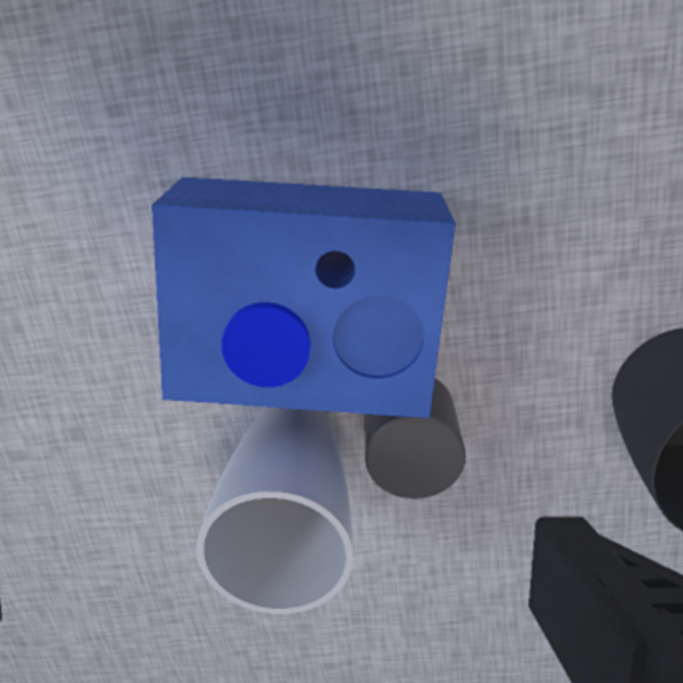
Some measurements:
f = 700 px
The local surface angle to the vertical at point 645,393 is 4°.
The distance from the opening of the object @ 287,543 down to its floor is 4.5 in.
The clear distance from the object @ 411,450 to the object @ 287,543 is 0.5 in.
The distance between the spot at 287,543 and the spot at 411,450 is 3.5 in.
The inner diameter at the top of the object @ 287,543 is 2.7 in.
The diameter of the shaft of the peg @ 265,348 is 1.7 in.
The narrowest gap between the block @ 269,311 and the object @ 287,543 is 0.6 in.
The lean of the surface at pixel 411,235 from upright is 90°.
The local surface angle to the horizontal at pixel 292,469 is 87°.
